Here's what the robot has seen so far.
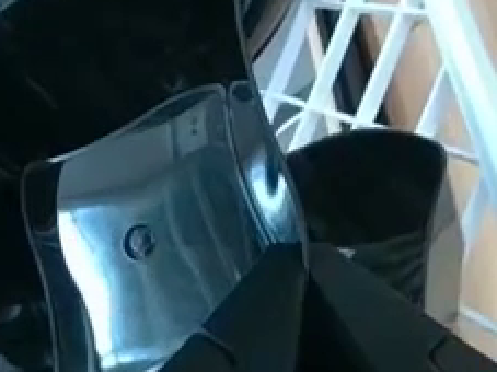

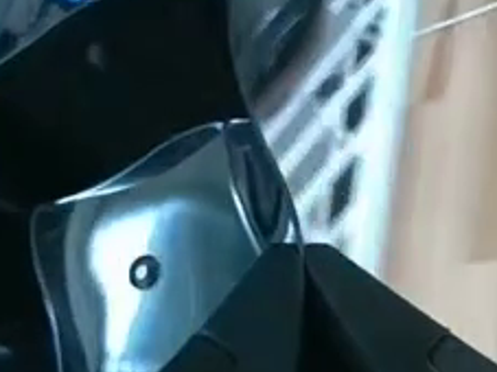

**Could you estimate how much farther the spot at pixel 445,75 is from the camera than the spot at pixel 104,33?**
From the viewpoint, the spot at pixel 445,75 is farther than the spot at pixel 104,33 by approximately 312 mm.

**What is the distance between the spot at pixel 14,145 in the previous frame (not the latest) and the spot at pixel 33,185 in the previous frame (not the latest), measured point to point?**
The distance of the spot at pixel 14,145 in the previous frame (not the latest) from the spot at pixel 33,185 in the previous frame (not the latest) is about 9 mm.

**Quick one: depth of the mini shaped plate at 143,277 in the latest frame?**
From where the picture was taken, the mini shaped plate at 143,277 in the latest frame is about 139 mm away.

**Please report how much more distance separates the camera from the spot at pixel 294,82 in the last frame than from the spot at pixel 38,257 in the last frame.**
Relative to the camera, the spot at pixel 294,82 in the last frame is deeper than the spot at pixel 38,257 in the last frame by 153 mm.

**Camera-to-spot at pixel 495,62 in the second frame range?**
Relative to the camera, the spot at pixel 495,62 in the second frame sits at a depth of 423 mm.

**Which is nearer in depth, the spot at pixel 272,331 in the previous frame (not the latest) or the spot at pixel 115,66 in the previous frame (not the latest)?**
Measured from the camera, the closer of the spot at pixel 272,331 in the previous frame (not the latest) and the spot at pixel 115,66 in the previous frame (not the latest) is the spot at pixel 272,331 in the previous frame (not the latest).

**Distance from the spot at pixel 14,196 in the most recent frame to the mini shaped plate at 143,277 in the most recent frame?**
The mini shaped plate at 143,277 in the most recent frame and the spot at pixel 14,196 in the most recent frame are 37 mm apart.

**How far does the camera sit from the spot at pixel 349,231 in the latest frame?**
The z-distance from the camera to the spot at pixel 349,231 in the latest frame is 245 mm.

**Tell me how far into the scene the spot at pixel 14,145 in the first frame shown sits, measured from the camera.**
The estimated depth of the spot at pixel 14,145 in the first frame shown from the camera is 143 mm.

